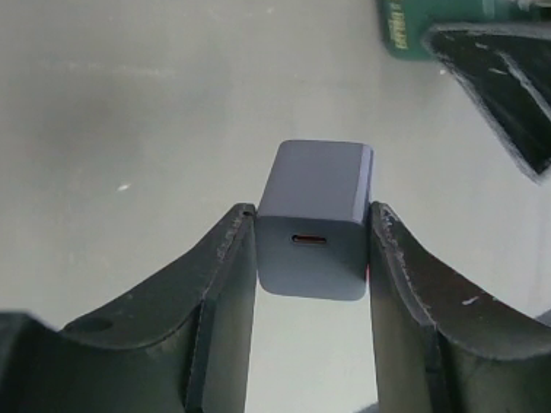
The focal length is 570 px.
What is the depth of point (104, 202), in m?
0.20
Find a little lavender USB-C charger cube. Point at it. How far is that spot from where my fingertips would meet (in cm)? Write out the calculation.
Where the fingertips would meet: pixel (311, 218), depth ~ 14.9 cm
Little lavender USB-C charger cube: pixel (311, 224), depth ~ 13.5 cm
Forward = object depth - fingertip depth = 13.5 - 14.9 = -1.4 cm
Right of the fingertips ~ 0.0 cm
Down from the fingertips ~ -0.1 cm
Straight-line distance = sqrt(forward**2 + right**2 + down**2) = sqrt((-1.4)**2 + 0.0**2 + (-0.1)**2) = 1.4 cm
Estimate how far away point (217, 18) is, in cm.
21.9
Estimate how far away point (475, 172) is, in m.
0.37
